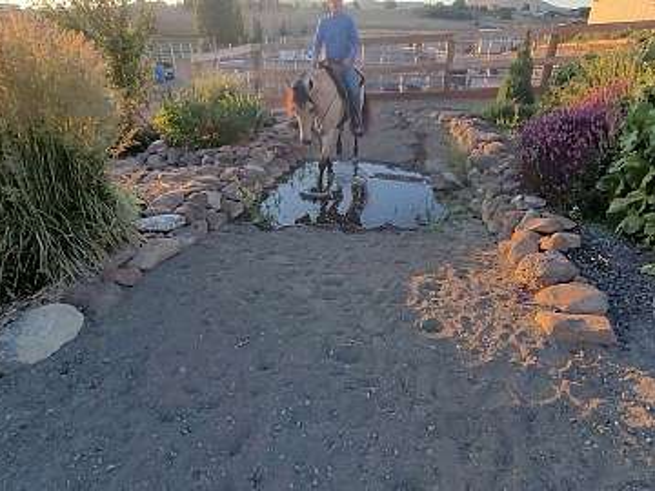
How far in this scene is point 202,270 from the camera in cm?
376

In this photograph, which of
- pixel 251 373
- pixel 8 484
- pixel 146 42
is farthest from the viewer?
pixel 146 42

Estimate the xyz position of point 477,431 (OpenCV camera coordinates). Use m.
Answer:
(0.61, 0.75, 2.17)

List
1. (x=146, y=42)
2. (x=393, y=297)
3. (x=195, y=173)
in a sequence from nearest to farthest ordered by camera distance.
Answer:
(x=393, y=297)
(x=195, y=173)
(x=146, y=42)

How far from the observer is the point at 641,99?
404 cm

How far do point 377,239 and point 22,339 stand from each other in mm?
2656

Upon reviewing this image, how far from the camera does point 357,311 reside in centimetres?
318

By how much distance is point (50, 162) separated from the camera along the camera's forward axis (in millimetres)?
3284

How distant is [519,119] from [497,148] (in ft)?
6.54

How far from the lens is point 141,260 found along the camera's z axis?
3.67 m

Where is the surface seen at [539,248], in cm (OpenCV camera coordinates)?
(145, 2, 364)

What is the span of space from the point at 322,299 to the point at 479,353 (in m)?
1.06

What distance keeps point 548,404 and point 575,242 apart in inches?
63.0

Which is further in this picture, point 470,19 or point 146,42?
point 470,19

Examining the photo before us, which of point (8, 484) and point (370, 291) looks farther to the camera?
point (370, 291)

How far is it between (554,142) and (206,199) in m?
3.07

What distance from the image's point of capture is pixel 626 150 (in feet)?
12.9

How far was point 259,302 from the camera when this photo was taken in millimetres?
3302

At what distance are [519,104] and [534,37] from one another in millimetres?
3465

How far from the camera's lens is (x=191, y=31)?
24.0m

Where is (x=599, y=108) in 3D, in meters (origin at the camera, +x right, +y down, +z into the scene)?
(2.51, -1.27, 4.90)

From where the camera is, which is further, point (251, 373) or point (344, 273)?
point (344, 273)

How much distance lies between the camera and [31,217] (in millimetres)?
3219
